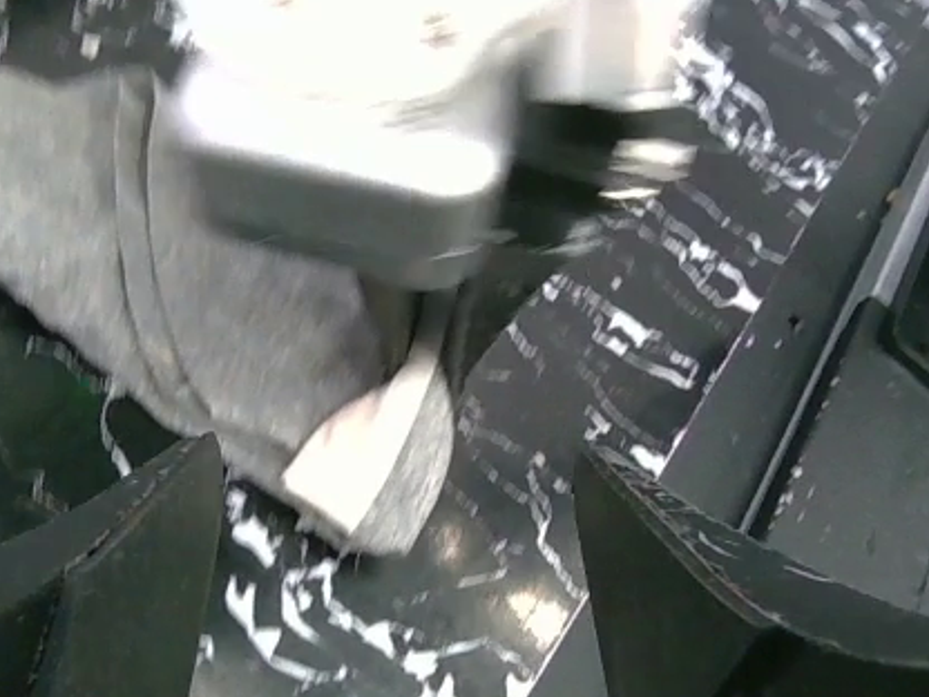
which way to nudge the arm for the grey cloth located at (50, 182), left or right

Easy: left.

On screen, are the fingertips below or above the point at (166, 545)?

The fingertips appear above the point at (166, 545) in the photo.

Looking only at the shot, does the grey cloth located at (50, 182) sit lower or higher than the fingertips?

In the shot, the grey cloth located at (50, 182) appears higher than the fingertips.

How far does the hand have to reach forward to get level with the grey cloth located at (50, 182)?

The grey cloth located at (50, 182) is 126 millimeters ahead.

